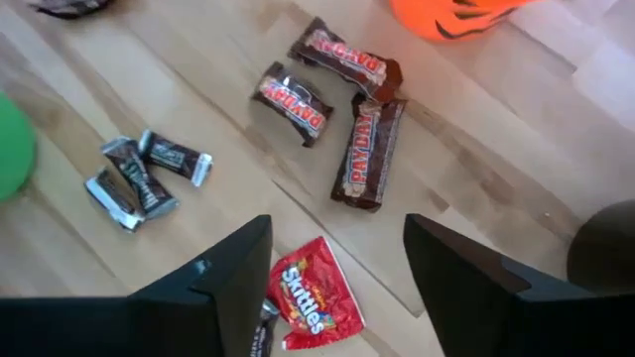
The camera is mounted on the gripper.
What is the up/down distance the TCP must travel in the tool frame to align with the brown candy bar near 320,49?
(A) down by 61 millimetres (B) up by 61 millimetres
B
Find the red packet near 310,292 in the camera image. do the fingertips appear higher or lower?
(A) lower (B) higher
B
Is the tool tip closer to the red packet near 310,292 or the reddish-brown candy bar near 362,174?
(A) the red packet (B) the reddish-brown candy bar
B
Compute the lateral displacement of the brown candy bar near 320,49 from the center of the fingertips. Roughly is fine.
left by 7 millimetres
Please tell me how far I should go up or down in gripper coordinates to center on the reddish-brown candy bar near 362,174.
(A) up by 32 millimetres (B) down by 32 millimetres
B
